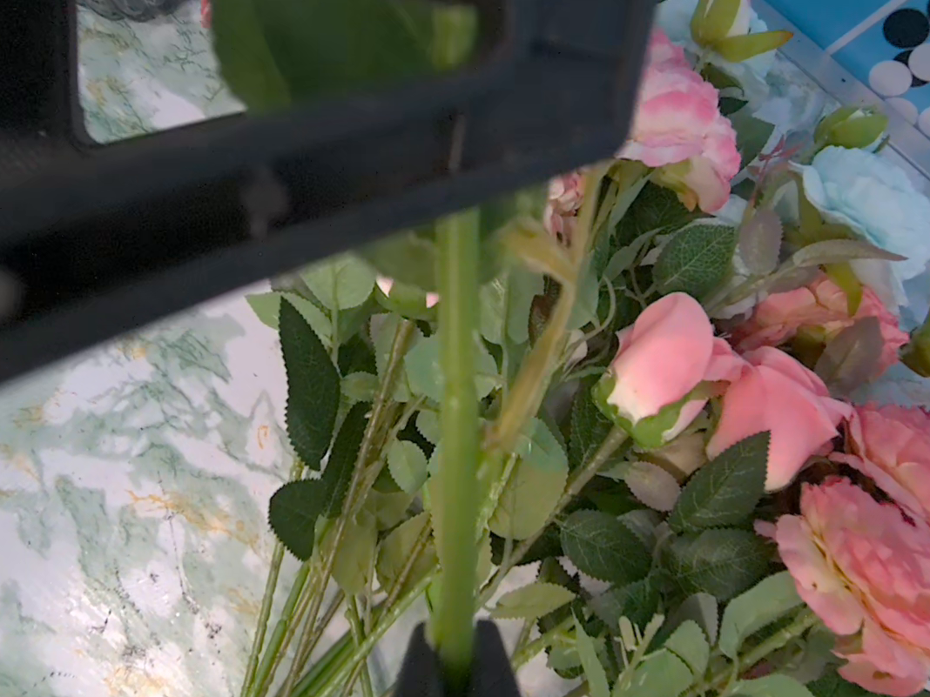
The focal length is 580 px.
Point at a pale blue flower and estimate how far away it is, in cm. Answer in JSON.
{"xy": [859, 187], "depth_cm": 24.8}
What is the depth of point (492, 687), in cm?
7.0
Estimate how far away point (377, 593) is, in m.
0.297
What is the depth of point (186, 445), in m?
0.315
